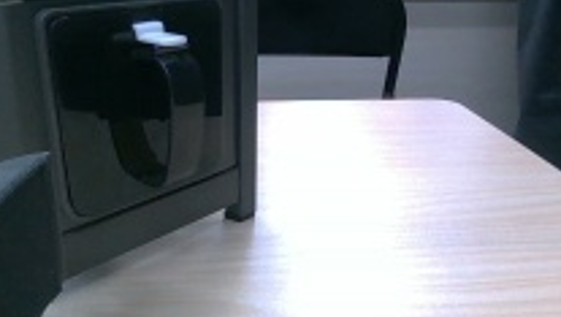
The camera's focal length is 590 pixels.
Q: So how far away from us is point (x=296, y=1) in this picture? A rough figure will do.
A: ~0.76m.
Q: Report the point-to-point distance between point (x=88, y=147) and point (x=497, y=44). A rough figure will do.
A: ~1.71m.
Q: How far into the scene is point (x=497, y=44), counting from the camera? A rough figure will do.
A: ~1.67m.
